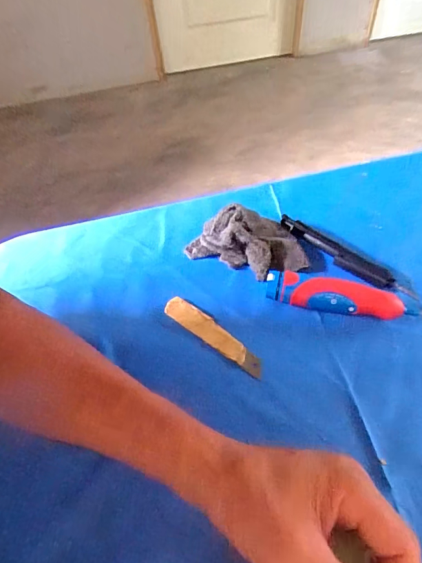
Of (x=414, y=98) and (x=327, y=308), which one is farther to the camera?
(x=414, y=98)

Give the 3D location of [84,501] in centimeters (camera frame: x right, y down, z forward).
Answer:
(-9.7, 17.0, 27.9)

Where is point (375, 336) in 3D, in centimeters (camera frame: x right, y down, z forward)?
(15.3, 5.1, 33.2)

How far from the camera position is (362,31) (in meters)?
2.077

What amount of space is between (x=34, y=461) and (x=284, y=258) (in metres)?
0.292

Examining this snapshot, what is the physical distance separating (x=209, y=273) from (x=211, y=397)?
0.454 feet

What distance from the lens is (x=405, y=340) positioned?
32.7cm

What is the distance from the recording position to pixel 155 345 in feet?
1.149

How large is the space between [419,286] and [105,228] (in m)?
0.365

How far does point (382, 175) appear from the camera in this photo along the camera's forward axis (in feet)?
1.545

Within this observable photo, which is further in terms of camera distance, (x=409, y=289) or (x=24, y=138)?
(x=24, y=138)

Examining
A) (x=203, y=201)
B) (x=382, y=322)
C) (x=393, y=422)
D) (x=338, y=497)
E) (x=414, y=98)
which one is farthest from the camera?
(x=414, y=98)

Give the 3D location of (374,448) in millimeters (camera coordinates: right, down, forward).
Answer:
(127, 130, 271)

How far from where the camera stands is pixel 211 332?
0.351m

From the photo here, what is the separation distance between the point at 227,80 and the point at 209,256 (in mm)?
1705

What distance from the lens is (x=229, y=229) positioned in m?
0.390

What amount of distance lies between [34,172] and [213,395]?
167.7cm

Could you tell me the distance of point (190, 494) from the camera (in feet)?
0.731

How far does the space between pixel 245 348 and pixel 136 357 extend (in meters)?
0.103

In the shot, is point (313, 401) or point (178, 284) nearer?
point (313, 401)

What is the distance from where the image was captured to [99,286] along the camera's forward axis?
41.0cm

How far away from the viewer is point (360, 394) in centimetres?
30.4

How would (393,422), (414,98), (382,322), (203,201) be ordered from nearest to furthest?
(393,422)
(382,322)
(203,201)
(414,98)
